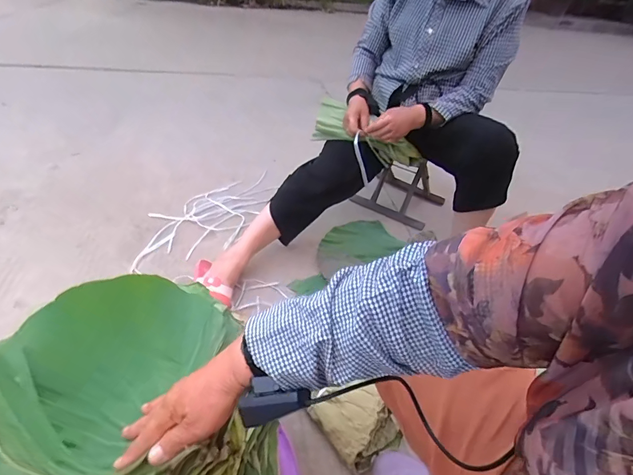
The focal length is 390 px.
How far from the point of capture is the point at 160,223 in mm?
1404

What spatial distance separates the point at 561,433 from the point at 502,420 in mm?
231

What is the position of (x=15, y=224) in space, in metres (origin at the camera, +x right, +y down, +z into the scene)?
(-1.031, -0.046, 1.346)

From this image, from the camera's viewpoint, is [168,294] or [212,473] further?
[168,294]

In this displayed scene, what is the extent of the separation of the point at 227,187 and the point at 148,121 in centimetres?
70.8

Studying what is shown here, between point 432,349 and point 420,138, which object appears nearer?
point 432,349

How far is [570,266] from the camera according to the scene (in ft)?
0.84

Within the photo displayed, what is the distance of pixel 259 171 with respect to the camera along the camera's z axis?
6.957 ft

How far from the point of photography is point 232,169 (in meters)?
2.12

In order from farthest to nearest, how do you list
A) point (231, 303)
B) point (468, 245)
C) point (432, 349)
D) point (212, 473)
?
point (231, 303), point (212, 473), point (432, 349), point (468, 245)

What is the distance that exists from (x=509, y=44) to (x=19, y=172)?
73.96 inches

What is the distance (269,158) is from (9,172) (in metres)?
1.15

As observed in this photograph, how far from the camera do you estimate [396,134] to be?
115.4 centimetres

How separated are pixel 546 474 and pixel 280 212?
98.4 centimetres

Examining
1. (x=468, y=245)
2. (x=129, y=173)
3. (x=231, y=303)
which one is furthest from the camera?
(x=129, y=173)

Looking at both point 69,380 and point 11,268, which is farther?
point 11,268

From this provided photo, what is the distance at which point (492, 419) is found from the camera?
48.9 centimetres

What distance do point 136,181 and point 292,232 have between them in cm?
70.5

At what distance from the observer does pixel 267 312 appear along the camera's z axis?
416 millimetres

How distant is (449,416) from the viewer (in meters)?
0.51

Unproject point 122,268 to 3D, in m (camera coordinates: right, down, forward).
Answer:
(-0.609, 0.098, 1.234)

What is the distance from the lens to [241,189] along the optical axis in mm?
1638

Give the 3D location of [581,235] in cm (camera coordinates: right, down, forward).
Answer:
(17.3, -0.1, 25.8)
